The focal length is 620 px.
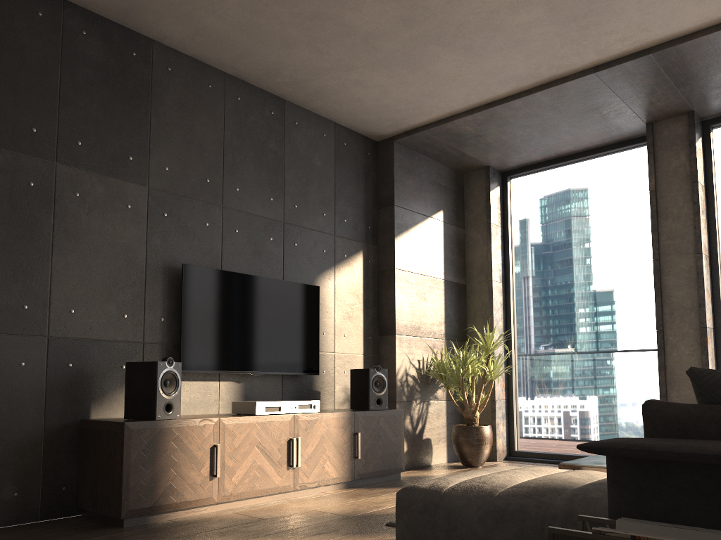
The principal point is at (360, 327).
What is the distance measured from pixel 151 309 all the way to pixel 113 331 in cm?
30

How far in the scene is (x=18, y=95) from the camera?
11.4 ft

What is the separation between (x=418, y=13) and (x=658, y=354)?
3318 mm

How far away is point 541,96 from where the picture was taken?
16.1ft

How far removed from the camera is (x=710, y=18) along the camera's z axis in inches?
155

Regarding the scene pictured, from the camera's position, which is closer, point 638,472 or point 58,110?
point 638,472

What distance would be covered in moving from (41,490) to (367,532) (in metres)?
1.83

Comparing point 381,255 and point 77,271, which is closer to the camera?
point 77,271

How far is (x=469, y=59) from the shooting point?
4428 millimetres

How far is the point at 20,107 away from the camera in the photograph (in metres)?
3.49

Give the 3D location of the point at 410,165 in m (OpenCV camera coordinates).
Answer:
(0.48, -1.54, 5.93)

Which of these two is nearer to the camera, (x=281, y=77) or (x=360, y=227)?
(x=281, y=77)

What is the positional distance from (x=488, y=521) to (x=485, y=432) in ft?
11.5

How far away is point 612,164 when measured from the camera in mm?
5866

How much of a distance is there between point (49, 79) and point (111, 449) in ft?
7.13

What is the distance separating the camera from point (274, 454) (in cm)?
402

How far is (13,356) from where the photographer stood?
337cm

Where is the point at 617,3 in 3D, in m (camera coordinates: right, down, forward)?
(1.57, -1.97, 3.79)

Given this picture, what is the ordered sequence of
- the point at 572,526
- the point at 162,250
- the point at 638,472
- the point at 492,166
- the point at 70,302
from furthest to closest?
the point at 492,166 > the point at 162,250 > the point at 70,302 > the point at 572,526 > the point at 638,472

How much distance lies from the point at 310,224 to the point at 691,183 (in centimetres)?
317

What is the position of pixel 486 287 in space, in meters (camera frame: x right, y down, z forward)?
(1.29, -0.40, 6.36)

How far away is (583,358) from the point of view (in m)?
5.92

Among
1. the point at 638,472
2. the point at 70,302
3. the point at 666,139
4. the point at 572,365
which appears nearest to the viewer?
the point at 638,472
